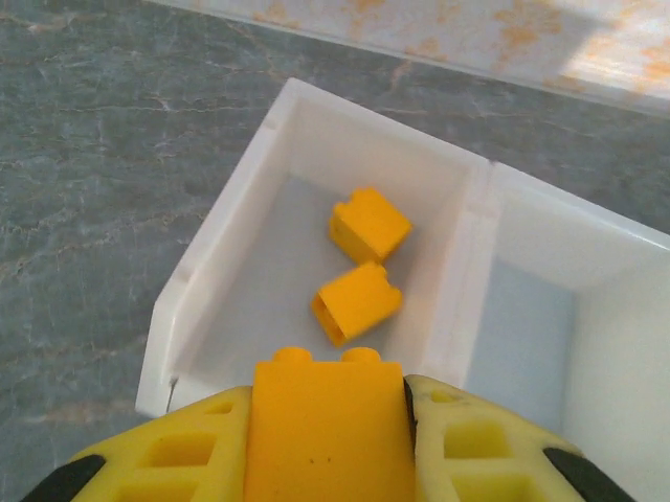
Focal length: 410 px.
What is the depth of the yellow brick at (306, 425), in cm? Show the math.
Physical size: about 2.8 cm
Opposite edges: (249, 425), (408, 425)
Size in pixels = 408 - 249 = 159 px
Depth = focal length * physical size / size in pixels = 410 * 2.8 / 159 = 7.2 cm
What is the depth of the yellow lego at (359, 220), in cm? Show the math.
Physical size: about 4.3 cm
Opposite edges: (340, 202), (392, 251)
Size in pixels = sqrt((392 - 340)^2 + (251 - 202)^2) = 71 px
Depth = focal length * physical size / size in pixels = 410 * 4.3 / 71 = 24.8 cm
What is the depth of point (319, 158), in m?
0.262
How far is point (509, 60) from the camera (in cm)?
38.4
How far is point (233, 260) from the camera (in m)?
0.235
